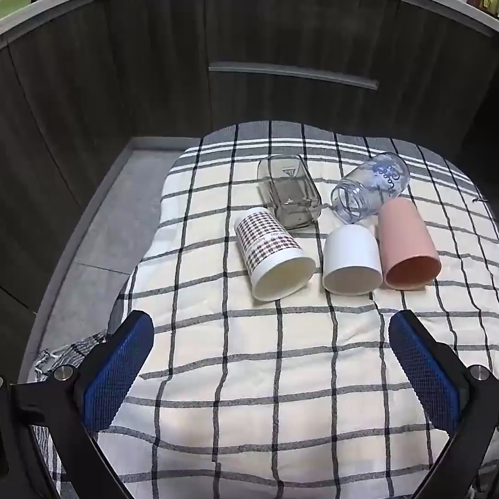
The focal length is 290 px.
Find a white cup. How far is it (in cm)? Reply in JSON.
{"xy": [352, 263], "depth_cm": 28.6}
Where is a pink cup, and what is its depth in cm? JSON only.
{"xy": [407, 251], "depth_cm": 29.5}
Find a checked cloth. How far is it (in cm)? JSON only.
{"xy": [275, 358], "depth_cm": 28.2}
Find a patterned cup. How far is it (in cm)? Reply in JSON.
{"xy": [272, 253], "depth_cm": 28.6}
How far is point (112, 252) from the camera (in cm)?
88.6
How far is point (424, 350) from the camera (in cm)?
7.8
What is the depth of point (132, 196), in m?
1.035
